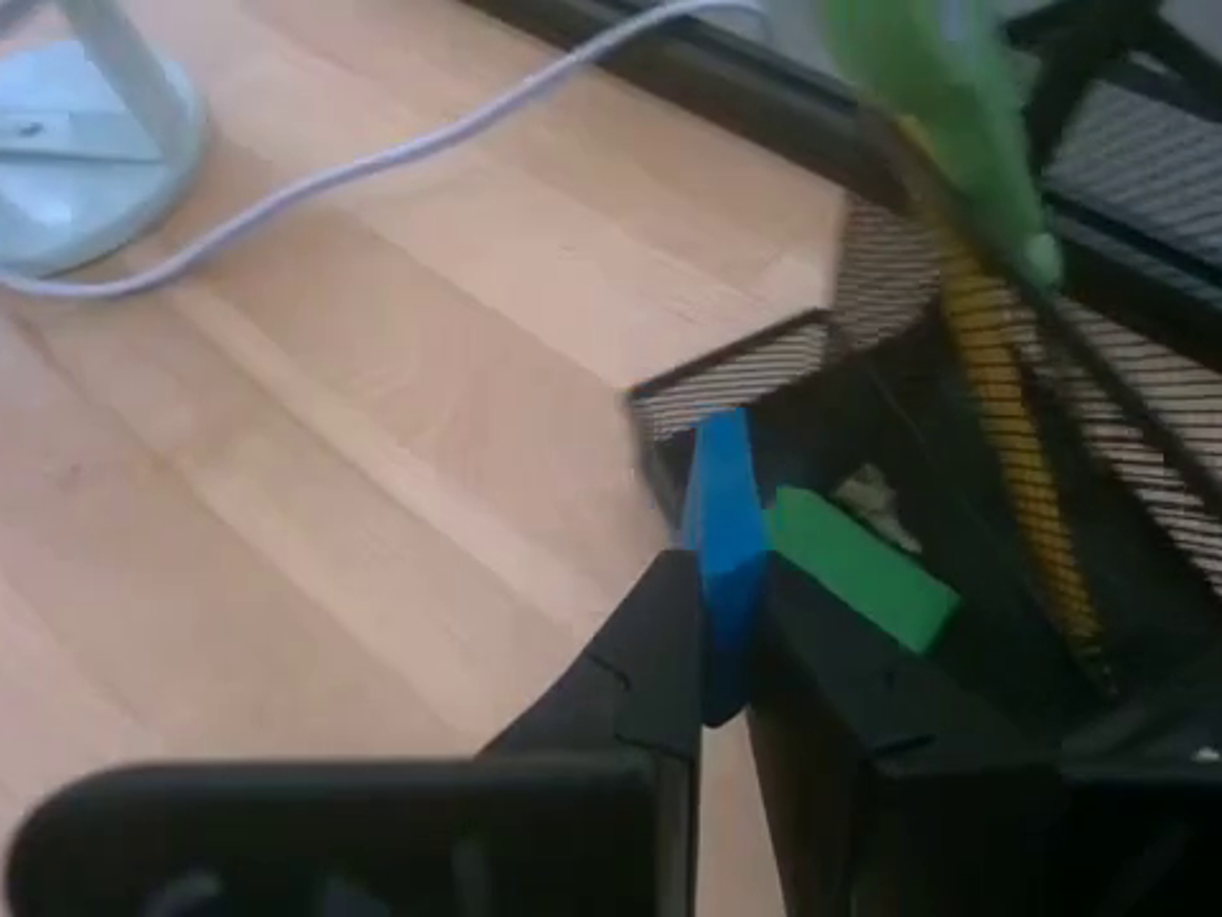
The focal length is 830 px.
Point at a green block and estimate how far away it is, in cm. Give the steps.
Position in the image: (856, 574)
Opposite edges: (775, 506), (942, 627)
Apparent size = √((942 − 775)² + (627 − 506)²) = 206 px
True size ≈ 4.6 cm
Distance from the camera = focal length × true size ÷ apparent size = 830 × 4.6 ÷ 206 = 18.5 cm
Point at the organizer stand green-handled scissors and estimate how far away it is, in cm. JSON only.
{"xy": [930, 103], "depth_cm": 12.1}
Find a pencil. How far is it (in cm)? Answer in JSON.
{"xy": [1017, 436], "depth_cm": 15.6}
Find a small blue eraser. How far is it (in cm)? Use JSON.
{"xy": [721, 533], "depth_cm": 9.8}
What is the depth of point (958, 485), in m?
0.182
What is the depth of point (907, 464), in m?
0.189
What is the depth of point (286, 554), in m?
0.213
